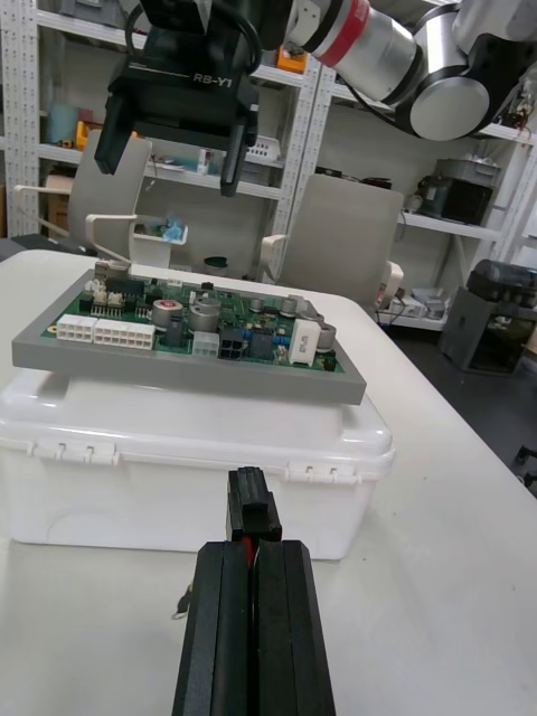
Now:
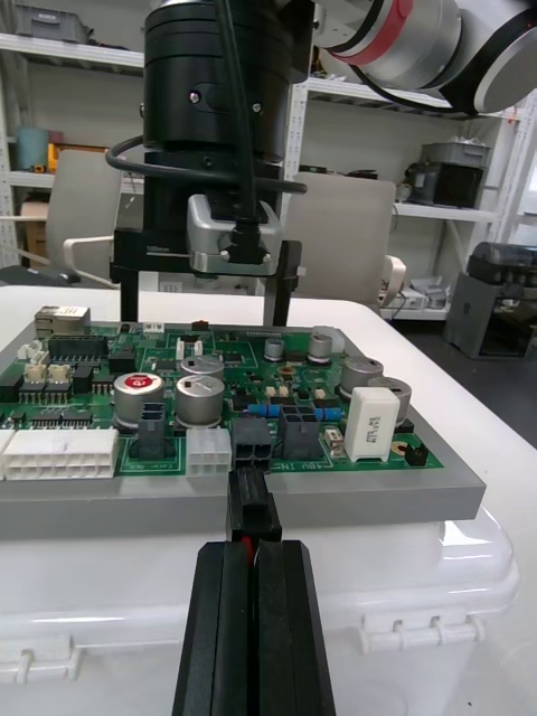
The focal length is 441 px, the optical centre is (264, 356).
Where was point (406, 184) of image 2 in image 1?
[418, 195]
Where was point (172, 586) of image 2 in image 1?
[177, 423]
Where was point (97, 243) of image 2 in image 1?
[118, 221]
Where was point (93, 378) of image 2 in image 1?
[136, 304]
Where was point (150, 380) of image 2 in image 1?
[175, 304]
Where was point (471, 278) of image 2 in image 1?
[470, 292]
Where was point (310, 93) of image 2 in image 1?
[333, 98]
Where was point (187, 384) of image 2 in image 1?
[197, 308]
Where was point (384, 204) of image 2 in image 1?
[390, 212]
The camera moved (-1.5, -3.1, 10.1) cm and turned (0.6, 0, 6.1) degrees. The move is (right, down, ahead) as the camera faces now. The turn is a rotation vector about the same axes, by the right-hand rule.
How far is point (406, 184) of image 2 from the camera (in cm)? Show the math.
In image 1: (418, 195)
Lens distortion: small
Without the rotation = (418, 195) rotated by (-0.6, 0, -6.1) degrees = (400, 185)
Shift in x = 400 - 406 = -6 px, too small to triangulate
Depth: about 284.7 cm
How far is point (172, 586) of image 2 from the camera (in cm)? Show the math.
In image 1: (177, 423)
Lens distortion: small
Without the rotation = (177, 423) rotated by (-0.6, 0, -6.1) degrees = (185, 437)
Shift in y = 437 - 586 = -149 px
Pixels from centre = 437 - 356 = 81 px
Depth = (focal length * move down - pixels from centre * move ahead) / shift = (441 * (-3.1) - 81 * 10.1) / (-149) = (-1367.1 - 818.1) / (-149) = -2185.2 / (-149) = 14.7 cm
